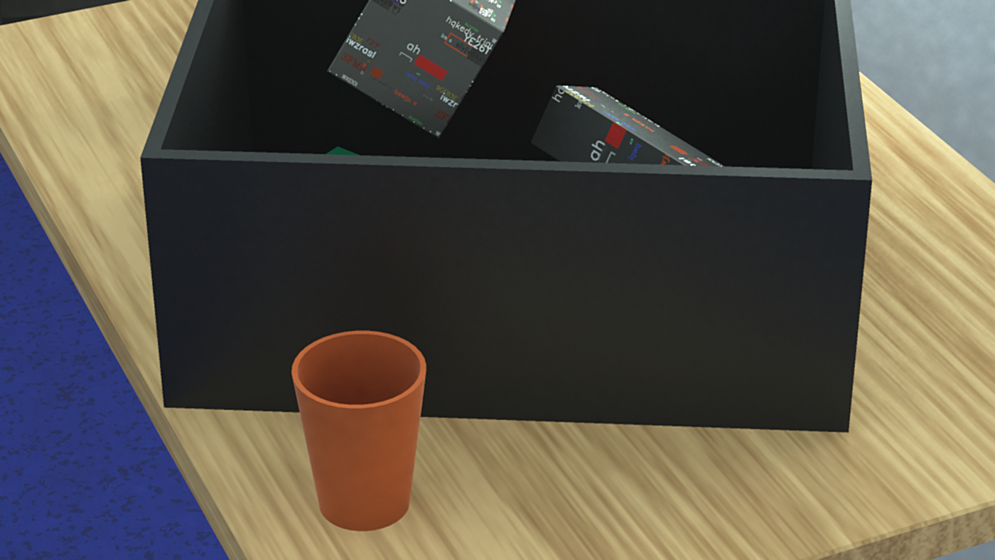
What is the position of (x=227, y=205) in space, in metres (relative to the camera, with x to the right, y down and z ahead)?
(-0.150, -0.041, 1.370)

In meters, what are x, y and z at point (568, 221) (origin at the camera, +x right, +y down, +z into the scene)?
(0.039, -0.032, 1.361)

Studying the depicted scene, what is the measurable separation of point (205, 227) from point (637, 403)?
0.268 m

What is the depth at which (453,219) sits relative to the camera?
1366mm

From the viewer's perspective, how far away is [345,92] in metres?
1.658

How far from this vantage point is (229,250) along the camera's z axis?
1.386m

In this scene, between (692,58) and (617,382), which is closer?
(617,382)

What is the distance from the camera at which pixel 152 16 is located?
1870 mm

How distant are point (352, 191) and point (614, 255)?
150 millimetres

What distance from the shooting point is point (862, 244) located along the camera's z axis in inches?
53.42

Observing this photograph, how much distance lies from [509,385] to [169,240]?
0.212 metres

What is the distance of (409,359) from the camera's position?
134.4cm

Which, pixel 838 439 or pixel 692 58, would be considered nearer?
pixel 838 439

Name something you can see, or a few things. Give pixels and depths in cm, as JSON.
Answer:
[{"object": "cup", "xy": [361, 437], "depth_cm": 130.8}]

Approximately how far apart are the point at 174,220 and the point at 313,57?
0.297 meters

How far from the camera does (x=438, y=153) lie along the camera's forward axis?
168.0 centimetres

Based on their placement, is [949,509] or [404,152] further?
[404,152]

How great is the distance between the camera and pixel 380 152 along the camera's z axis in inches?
66.23
